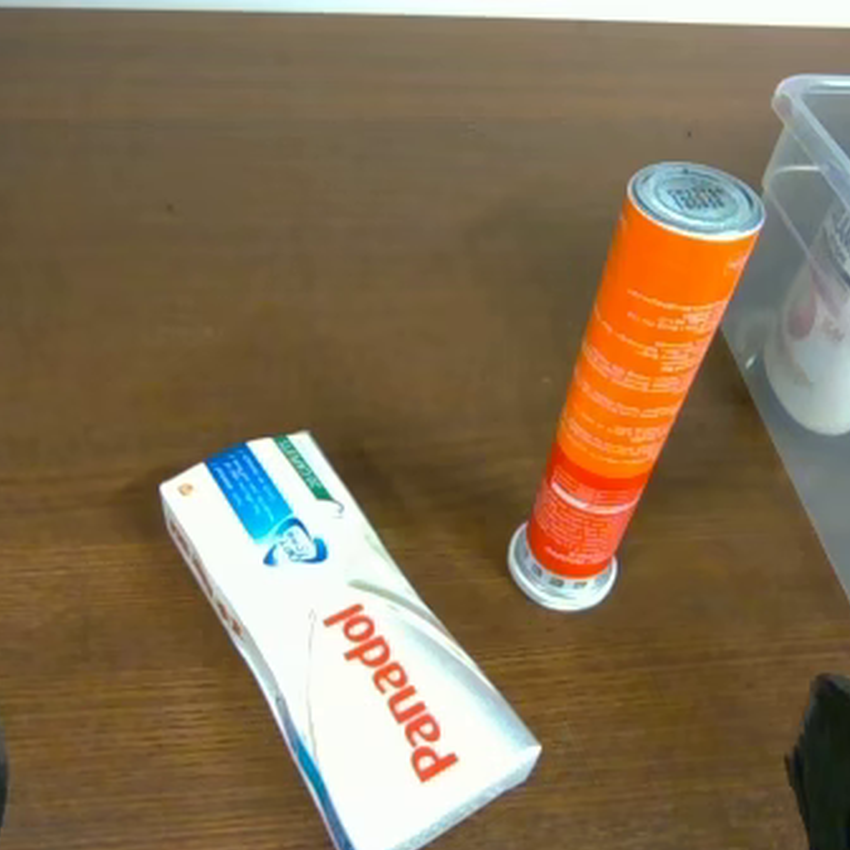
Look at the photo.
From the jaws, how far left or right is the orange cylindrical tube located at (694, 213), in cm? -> Right by 5.7 centimeters.
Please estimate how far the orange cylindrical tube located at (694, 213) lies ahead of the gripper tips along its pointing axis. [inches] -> Around 3.6 inches.
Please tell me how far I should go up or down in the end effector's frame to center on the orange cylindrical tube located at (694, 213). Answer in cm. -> Up by 4.1 centimeters.
